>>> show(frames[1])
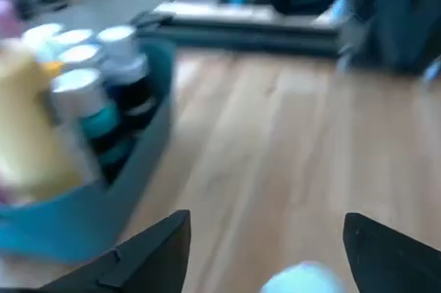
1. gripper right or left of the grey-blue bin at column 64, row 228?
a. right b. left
a
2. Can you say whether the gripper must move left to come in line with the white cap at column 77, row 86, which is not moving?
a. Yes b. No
a
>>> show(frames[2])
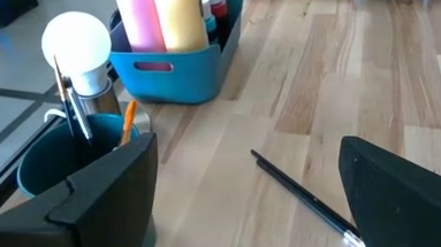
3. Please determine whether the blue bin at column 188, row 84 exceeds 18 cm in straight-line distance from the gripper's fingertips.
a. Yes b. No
a
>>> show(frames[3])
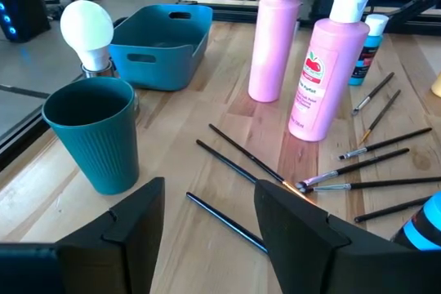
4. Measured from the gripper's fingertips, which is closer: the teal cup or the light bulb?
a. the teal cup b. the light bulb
a
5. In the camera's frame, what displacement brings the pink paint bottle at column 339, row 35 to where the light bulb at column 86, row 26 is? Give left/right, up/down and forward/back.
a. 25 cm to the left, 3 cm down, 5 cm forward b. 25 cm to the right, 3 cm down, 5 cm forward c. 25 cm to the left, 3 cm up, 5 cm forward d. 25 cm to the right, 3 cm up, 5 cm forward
c
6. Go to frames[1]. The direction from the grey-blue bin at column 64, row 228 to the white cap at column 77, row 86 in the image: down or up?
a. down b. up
b
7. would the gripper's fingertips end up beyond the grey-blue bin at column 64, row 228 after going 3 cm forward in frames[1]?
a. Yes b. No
b
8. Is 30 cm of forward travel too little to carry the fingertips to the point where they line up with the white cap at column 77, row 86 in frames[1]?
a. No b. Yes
a
